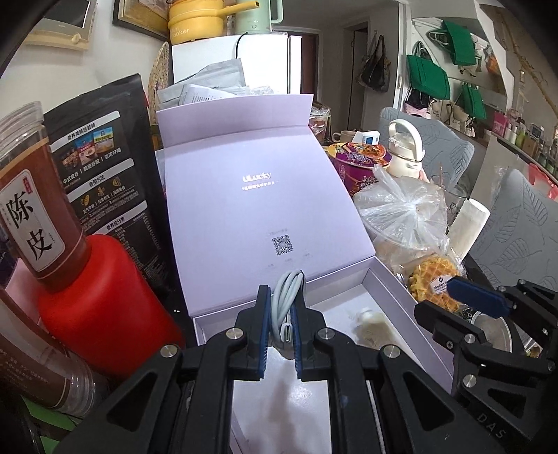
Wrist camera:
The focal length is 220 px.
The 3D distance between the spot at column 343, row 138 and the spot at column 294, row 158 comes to 46.9 centimetres.
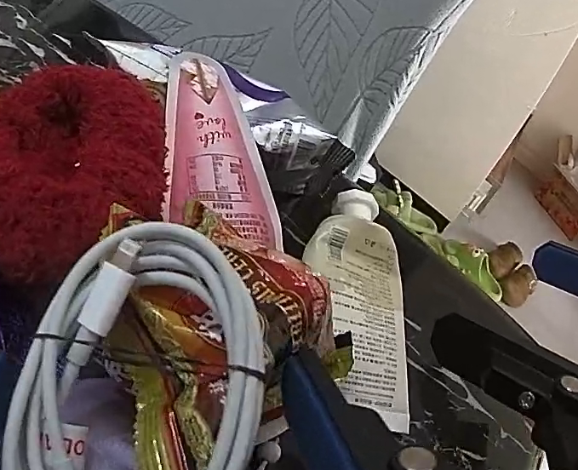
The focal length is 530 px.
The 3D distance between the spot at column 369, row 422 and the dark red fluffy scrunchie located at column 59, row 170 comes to 11.5 centimetres.
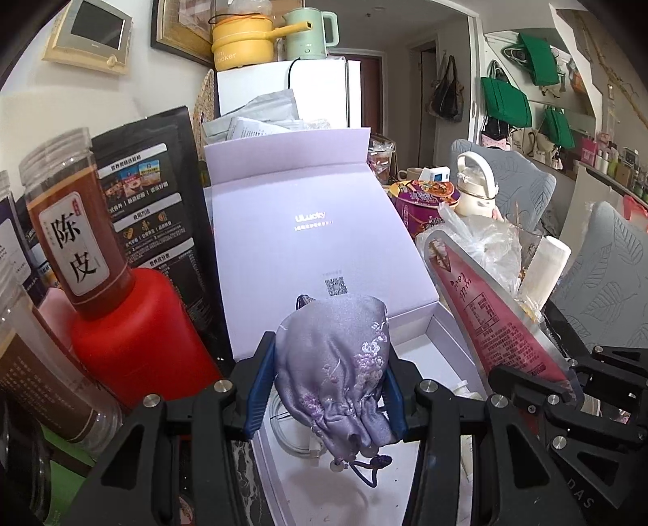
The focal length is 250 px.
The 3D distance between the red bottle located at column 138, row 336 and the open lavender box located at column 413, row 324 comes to 25.8 centimetres.
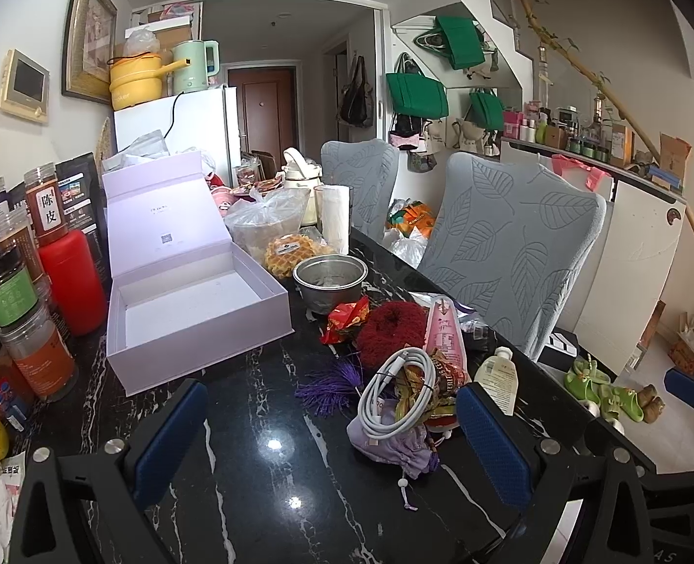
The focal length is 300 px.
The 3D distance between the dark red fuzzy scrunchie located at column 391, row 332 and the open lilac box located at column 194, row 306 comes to 29.2 centimetres.
